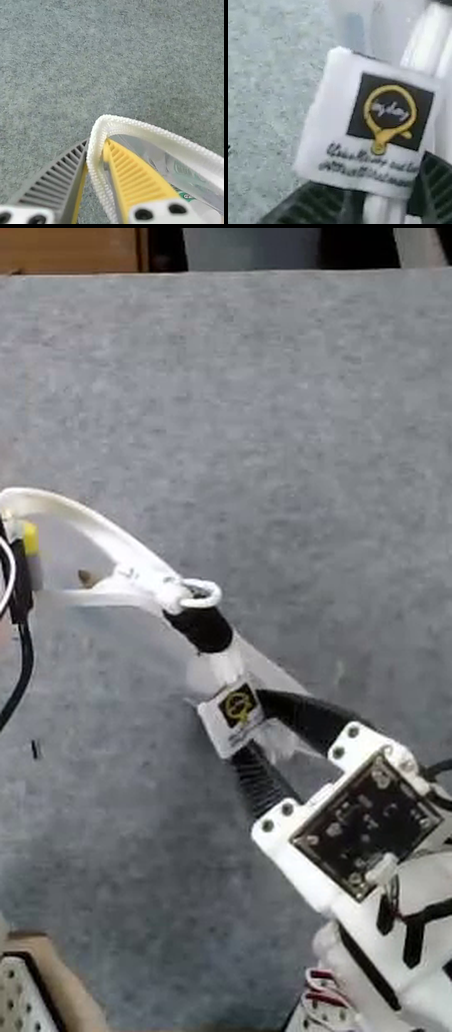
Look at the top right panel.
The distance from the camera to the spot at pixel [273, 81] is 33.3 cm.
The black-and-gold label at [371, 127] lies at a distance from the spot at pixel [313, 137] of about 1.4 cm.
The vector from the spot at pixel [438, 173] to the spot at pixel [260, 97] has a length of 22.3 cm.
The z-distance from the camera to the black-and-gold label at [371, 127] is 11.1 cm.
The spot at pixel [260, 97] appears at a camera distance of 32.2 cm.
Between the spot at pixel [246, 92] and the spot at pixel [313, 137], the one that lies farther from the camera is the spot at pixel [246, 92].
